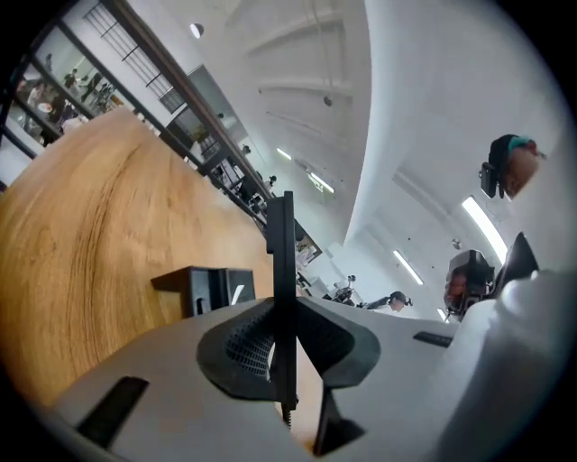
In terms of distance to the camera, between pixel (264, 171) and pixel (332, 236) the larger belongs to pixel (264, 171).
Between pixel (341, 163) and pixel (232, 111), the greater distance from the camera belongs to pixel (232, 111).
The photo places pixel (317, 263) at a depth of 4.92 m.
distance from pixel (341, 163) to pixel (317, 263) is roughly 3.47 m
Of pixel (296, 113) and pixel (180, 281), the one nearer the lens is pixel (180, 281).
